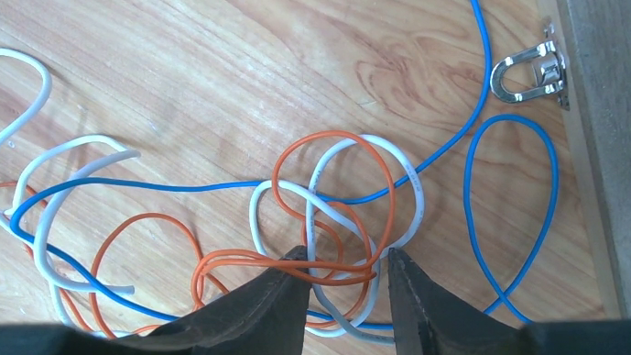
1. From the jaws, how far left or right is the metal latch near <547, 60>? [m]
right 0.056 metres
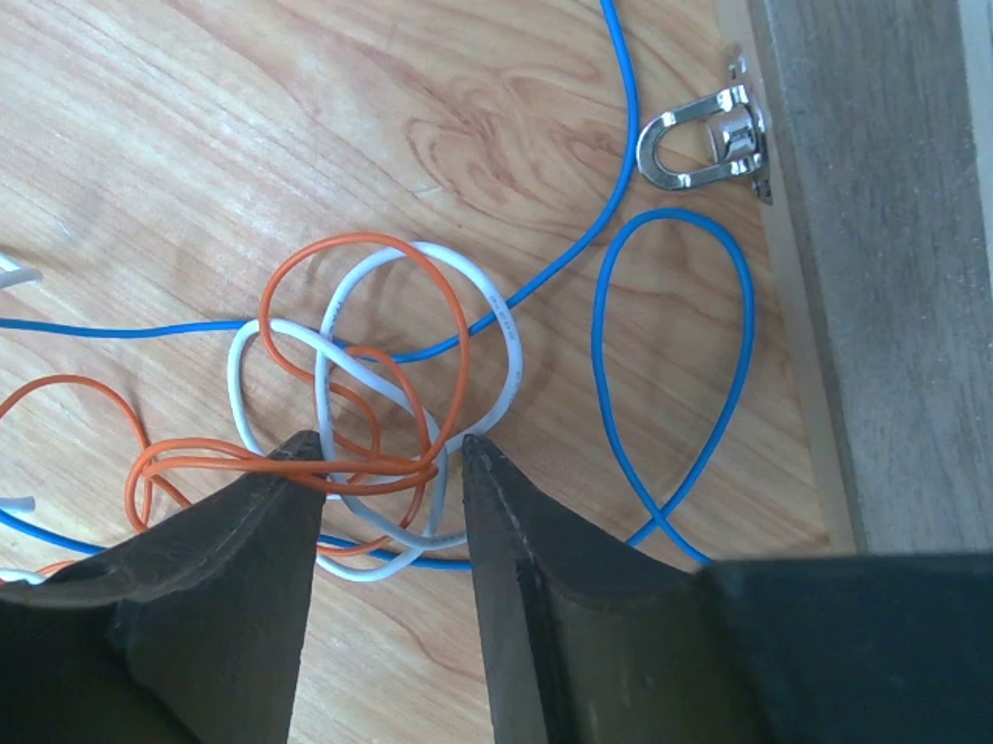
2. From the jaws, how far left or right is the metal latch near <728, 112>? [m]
right 0.055 metres
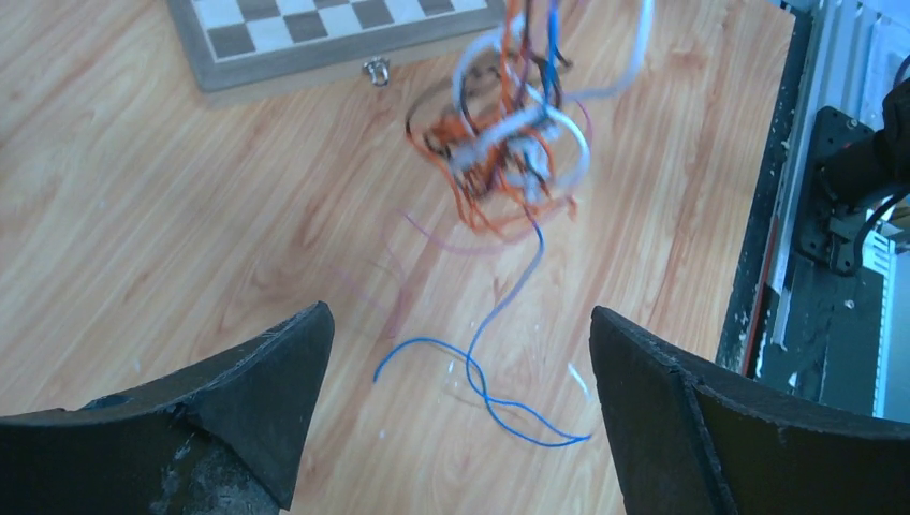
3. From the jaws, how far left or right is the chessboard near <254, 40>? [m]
left 0.173 metres
